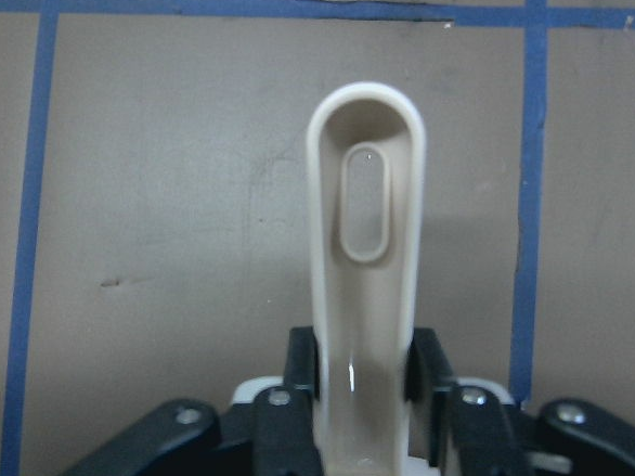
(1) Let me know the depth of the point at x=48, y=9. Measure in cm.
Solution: In camera coordinates, the point at x=48, y=9 has a depth of 26.4 cm.
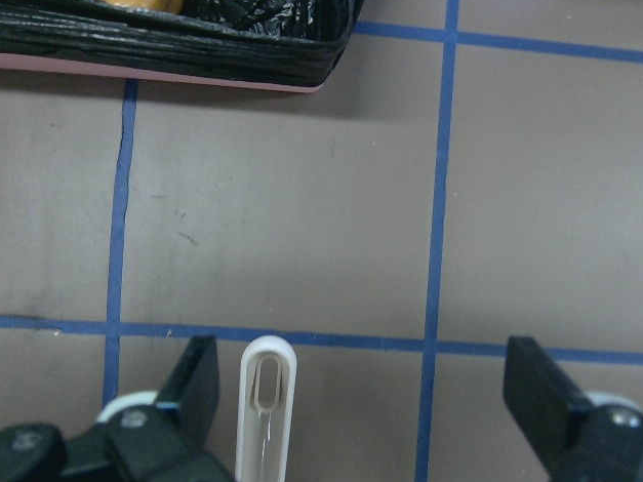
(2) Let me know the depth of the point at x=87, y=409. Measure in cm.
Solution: In camera coordinates, the point at x=87, y=409 has a depth of 34.1 cm.
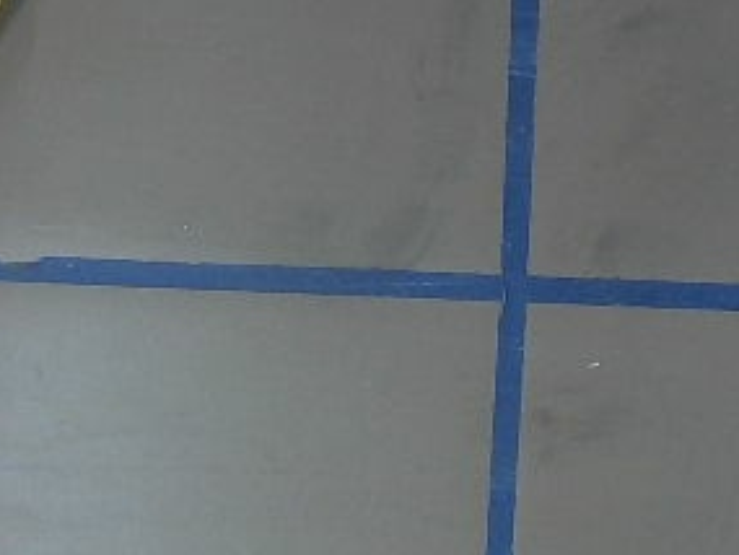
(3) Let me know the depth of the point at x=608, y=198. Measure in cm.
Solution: In camera coordinates, the point at x=608, y=198 has a depth of 43.1 cm.
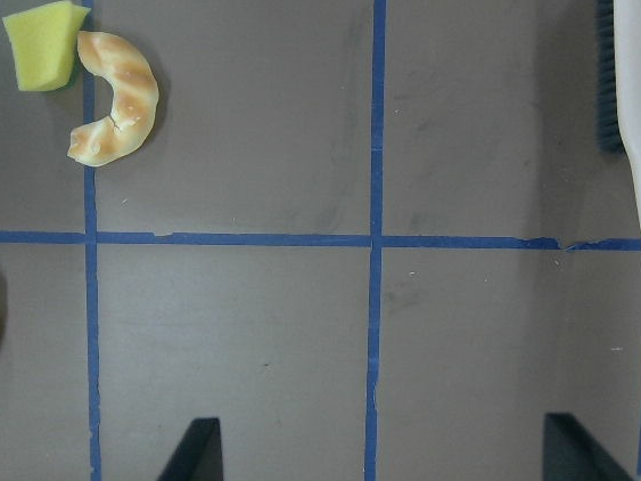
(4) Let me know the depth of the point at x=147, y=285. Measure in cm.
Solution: In camera coordinates, the point at x=147, y=285 has a depth of 46.4 cm.
